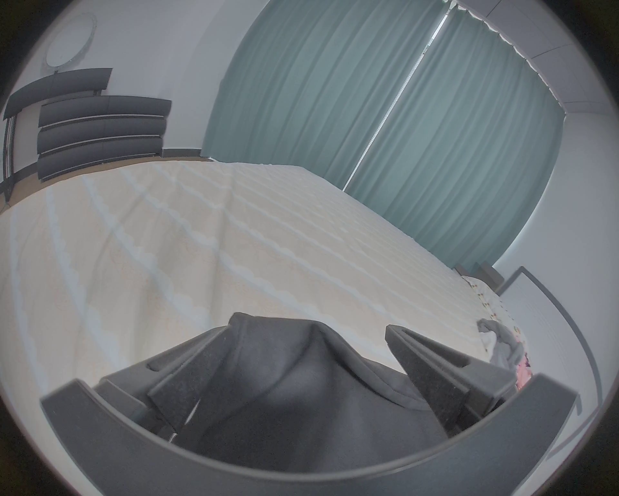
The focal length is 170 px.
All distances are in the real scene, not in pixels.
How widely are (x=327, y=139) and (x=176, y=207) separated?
1.387 metres

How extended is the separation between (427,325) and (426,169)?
1316mm

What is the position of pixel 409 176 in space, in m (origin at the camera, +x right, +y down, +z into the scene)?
(0.806, -0.572, 1.146)

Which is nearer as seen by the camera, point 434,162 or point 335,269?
point 335,269

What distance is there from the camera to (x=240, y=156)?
1567 mm

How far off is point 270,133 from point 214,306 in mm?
1698

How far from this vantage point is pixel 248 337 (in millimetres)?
108

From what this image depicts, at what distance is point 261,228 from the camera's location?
270 mm

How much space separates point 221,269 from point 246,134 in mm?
1797

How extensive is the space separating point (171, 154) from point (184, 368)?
83.13 inches

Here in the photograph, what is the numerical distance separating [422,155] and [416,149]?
0.070 m

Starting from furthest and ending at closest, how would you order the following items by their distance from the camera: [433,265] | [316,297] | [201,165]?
[433,265], [201,165], [316,297]

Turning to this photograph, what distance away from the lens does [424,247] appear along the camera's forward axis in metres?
1.339

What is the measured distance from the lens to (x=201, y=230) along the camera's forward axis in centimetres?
19.9

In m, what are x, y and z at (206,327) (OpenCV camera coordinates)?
(-0.084, 0.066, 0.116)

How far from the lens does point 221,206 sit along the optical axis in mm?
264

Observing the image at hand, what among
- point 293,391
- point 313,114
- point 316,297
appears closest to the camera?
point 293,391

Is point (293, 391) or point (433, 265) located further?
point (433, 265)

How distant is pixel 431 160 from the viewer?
40.96 inches

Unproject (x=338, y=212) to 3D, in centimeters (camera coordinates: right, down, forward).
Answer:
(10.6, -12.7, 58.3)

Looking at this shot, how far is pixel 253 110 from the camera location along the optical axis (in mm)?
1300

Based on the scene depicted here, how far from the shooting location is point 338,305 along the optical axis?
212mm

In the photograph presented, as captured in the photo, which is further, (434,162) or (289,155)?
(289,155)
